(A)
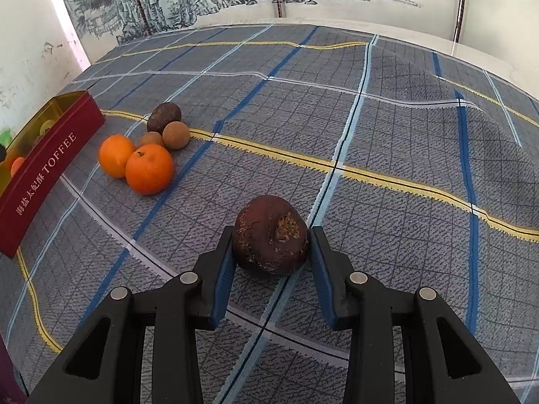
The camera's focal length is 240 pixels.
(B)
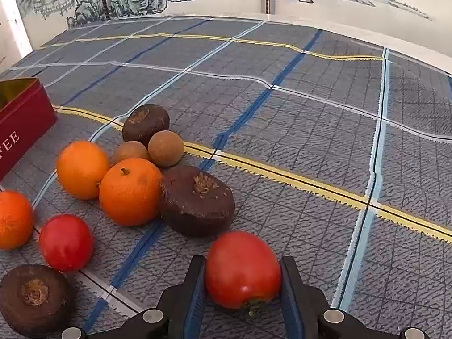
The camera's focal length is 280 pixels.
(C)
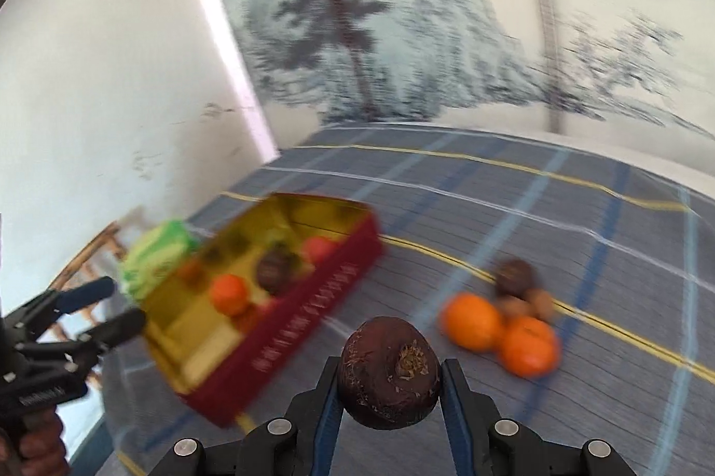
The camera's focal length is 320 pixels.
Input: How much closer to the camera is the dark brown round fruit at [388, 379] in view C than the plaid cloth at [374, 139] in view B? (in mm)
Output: 91 mm
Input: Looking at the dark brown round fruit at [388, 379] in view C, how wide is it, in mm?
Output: Around 36 mm
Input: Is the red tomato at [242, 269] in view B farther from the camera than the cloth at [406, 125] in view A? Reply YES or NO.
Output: NO
